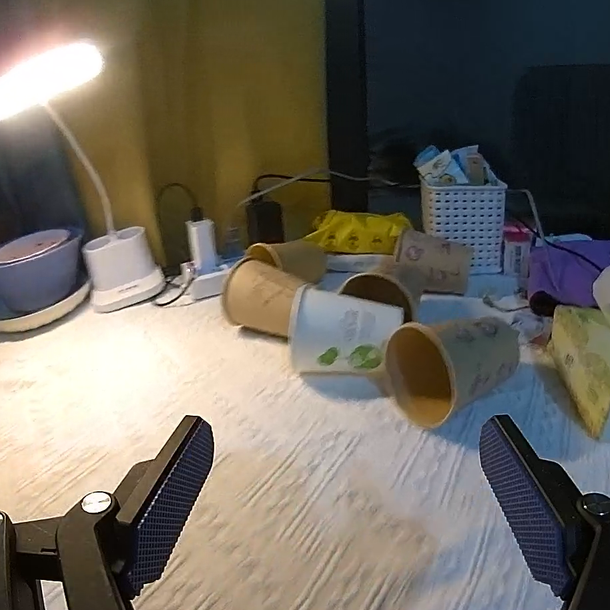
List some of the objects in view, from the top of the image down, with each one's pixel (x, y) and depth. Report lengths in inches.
1. white plastic basket: [474, 216]; 18.6 in
2. yellow plastic package: [336, 231]; 20.1 in
3. brown paper cup: [306, 261]; 18.4 in
4. brown paper cup: [444, 265]; 16.9 in
5. white power strip: [211, 284]; 19.0 in
6. brown paper cup: [402, 286]; 13.3 in
7. brown paper cup: [259, 296]; 14.6 in
8. white paper cup: [330, 332]; 12.0 in
9. brown paper cup: [433, 371]; 11.5 in

